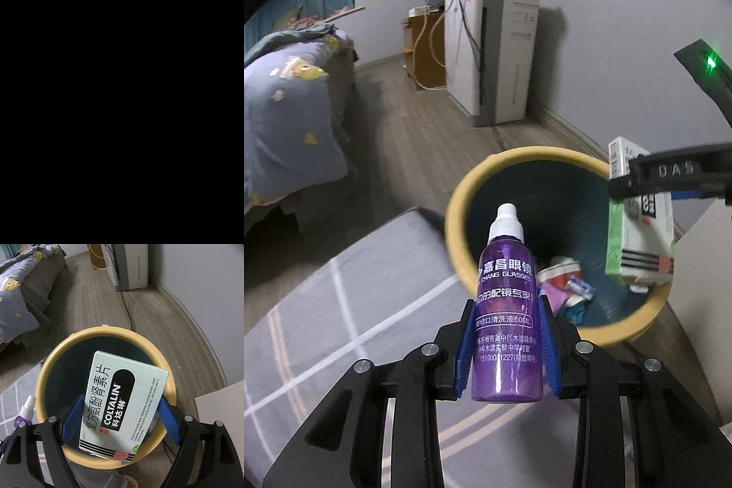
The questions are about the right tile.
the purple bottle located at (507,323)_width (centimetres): 3.1
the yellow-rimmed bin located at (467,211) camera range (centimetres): 23.8
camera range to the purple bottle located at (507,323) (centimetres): 9.8
